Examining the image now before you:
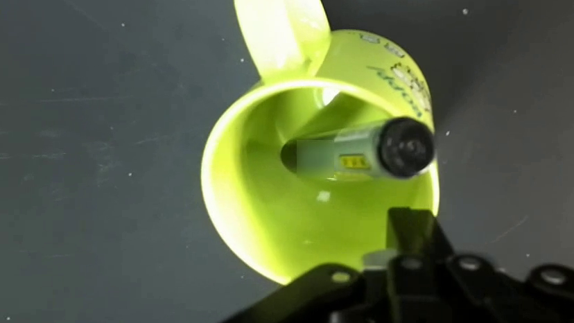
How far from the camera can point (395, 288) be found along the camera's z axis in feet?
0.369

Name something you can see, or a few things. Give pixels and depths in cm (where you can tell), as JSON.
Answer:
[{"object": "marker", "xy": [354, 152]}, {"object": "green cup", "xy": [249, 210], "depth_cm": 21.4}]

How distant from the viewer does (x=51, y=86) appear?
0.997 feet

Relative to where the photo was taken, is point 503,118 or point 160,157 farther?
point 160,157

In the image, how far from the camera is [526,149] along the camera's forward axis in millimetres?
254

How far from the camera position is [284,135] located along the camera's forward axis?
0.842 feet

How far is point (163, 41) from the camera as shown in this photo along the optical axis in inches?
10.87

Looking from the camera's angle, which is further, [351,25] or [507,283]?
[351,25]

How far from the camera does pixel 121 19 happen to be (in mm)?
277

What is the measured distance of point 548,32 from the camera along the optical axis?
22.9cm

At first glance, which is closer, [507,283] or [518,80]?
[507,283]

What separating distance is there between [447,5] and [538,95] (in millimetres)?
63

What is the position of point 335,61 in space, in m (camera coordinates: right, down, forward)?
(0.017, -0.035, 0.180)

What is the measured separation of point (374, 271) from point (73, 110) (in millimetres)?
237

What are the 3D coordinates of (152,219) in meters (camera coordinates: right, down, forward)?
(-0.085, 0.037, 0.329)

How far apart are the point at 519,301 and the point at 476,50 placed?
0.168 metres

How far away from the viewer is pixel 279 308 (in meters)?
0.106

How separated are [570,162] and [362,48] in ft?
0.437
